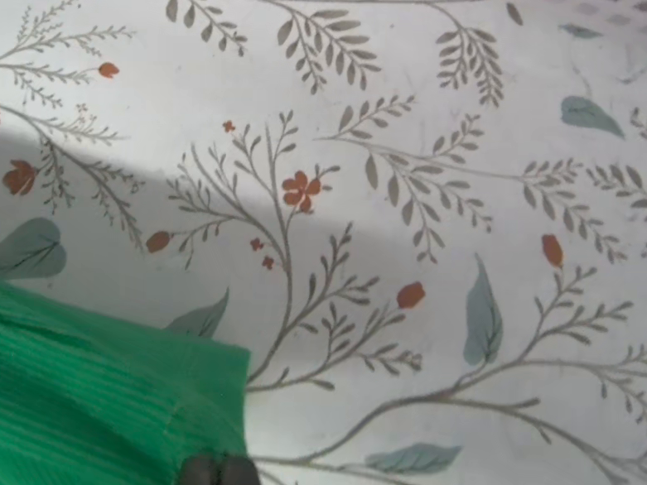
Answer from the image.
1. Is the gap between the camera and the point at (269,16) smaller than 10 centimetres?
no
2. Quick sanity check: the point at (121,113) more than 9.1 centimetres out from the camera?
yes
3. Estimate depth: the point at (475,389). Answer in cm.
19.3 centimetres
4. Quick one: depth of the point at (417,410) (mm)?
189 millimetres
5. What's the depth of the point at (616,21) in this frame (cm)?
19.6 centimetres
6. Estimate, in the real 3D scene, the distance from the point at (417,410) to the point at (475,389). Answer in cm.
2.0 centimetres
